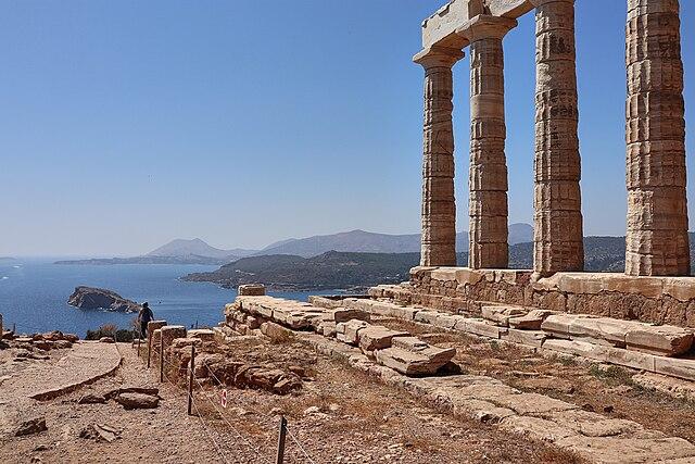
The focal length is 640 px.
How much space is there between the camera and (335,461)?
6.11 m

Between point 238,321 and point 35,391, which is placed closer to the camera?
point 35,391

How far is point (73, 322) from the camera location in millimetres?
77500

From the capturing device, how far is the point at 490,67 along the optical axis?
60.6ft

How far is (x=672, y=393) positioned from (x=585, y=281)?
4.90 m

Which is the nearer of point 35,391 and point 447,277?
point 35,391

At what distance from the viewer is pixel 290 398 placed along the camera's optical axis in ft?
29.4

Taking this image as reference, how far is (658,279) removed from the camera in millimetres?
12078

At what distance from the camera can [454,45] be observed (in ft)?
67.4

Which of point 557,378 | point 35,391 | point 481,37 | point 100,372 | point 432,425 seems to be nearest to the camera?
point 432,425

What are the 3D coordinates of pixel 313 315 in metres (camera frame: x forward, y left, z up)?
(15.66, 0.84, -2.04)

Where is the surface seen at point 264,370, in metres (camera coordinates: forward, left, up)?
(10.16, 1.32, -2.18)

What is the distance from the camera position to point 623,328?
11.1 metres

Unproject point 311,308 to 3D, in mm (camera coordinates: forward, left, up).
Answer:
(17203, 976, -2040)

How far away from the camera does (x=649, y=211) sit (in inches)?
508

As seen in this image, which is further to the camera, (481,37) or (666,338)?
(481,37)

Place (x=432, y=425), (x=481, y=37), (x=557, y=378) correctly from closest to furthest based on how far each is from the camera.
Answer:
(x=432, y=425) → (x=557, y=378) → (x=481, y=37)

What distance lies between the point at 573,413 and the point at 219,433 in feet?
13.2

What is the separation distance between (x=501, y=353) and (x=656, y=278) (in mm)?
3267

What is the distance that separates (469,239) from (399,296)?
11.6ft

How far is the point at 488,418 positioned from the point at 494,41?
45.4 feet

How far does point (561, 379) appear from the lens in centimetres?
979

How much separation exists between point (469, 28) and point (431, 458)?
15.0m
